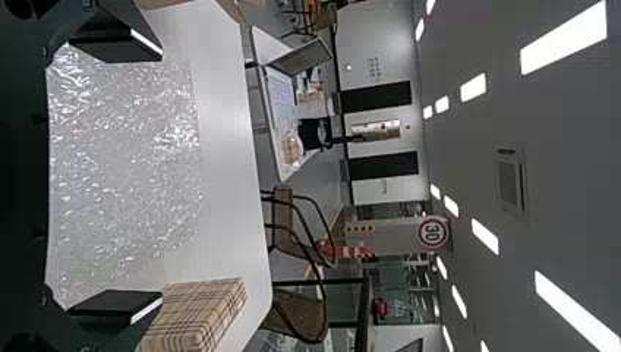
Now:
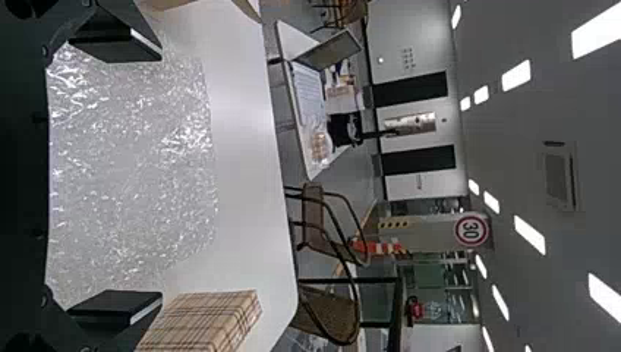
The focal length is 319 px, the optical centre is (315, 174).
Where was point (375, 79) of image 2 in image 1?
[343, 86]
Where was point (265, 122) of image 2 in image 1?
[245, 124]
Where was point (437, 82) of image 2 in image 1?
[401, 91]
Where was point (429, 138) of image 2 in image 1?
[394, 144]
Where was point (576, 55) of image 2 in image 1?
[525, 70]
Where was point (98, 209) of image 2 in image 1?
[99, 199]
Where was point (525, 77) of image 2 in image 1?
[481, 89]
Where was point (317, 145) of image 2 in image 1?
[288, 149]
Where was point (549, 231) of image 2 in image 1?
[503, 232]
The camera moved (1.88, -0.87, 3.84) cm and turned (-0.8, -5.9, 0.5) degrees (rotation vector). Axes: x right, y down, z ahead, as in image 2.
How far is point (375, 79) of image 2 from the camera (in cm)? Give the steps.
Same point in image 1: (343, 86)
Lens distortion: small
With the camera's turn undone = (343, 86) rotated by (0.8, 5.9, -0.5) degrees = (376, 79)
Shift in x = 376 - 375 = 1 px, too small to triangulate
Depth by eye ≈ 933.9 cm
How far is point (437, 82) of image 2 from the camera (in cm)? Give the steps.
Same point in image 1: (401, 91)
Lens distortion: small
With the camera's turn undone = (401, 91) rotated by (0.8, 5.9, -0.5) degrees = (437, 82)
Shift in x = 437 - 437 = 0 px, too small to triangulate
Depth by eye ≈ 888.1 cm
